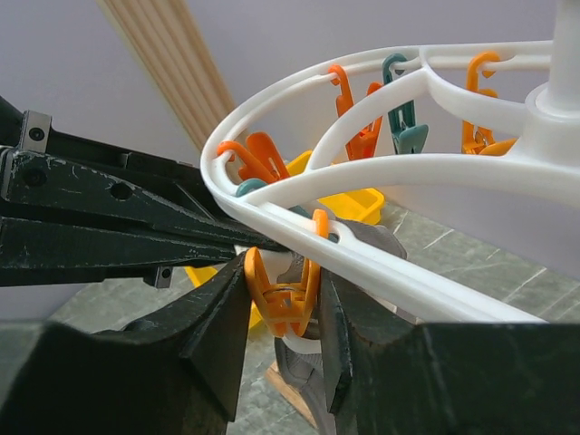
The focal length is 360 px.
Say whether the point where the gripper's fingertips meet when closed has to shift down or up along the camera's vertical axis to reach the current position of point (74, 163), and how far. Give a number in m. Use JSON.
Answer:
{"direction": "up", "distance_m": 0.041}

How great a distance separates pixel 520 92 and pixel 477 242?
0.924 ft

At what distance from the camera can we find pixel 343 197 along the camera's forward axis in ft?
2.490

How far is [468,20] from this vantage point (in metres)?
0.385

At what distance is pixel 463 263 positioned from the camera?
58.6 cm

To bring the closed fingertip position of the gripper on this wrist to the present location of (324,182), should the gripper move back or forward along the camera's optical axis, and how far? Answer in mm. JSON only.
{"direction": "back", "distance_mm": 23}

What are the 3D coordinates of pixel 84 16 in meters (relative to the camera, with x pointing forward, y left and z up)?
(0.685, 0.413, 0.388)

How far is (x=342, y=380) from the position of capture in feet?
0.234

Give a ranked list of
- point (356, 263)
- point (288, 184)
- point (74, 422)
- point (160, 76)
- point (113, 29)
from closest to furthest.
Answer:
point (74, 422), point (356, 263), point (288, 184), point (113, 29), point (160, 76)

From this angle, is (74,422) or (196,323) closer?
(74,422)

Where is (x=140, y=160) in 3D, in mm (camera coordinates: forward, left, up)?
(192, 85, 30)

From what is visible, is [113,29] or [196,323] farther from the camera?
[113,29]

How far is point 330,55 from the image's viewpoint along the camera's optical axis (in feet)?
1.845

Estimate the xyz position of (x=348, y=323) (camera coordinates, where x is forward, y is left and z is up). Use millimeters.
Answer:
(78, -11, -24)

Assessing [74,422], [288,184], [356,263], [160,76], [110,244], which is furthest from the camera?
[160,76]

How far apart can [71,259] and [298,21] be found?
1.731 ft

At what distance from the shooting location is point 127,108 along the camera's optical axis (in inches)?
31.33

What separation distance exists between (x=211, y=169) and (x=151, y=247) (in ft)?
0.147

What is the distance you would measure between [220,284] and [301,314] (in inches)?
1.76

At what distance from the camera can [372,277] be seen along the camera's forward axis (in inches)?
3.85

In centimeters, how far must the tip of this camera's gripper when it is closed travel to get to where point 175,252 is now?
5.2

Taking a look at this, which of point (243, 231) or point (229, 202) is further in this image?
point (243, 231)

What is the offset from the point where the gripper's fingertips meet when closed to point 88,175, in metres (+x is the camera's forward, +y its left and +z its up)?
(0.005, 0.086, 0.036)

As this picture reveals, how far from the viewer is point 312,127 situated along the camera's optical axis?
2.412 feet

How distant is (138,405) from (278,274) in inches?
4.27

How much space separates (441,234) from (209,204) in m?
0.525

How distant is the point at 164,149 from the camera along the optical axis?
891 millimetres
